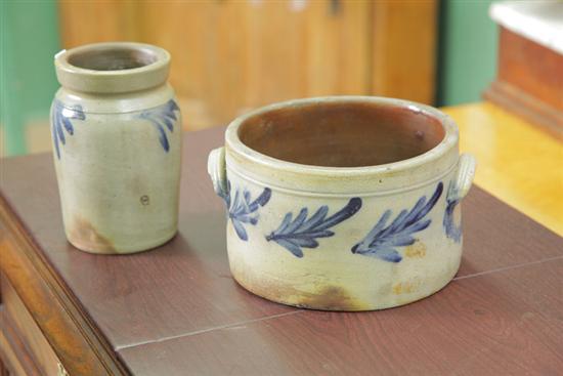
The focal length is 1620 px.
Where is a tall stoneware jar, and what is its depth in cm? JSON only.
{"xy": [117, 147], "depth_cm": 184.6}
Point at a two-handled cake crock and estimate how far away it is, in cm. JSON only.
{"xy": [343, 201], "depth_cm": 168.8}
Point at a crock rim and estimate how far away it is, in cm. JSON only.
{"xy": [346, 171], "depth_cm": 167.9}
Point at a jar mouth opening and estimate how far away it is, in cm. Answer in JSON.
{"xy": [112, 68], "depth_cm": 194.7}
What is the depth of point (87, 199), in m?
1.876
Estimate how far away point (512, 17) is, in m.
2.455
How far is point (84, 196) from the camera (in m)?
1.876
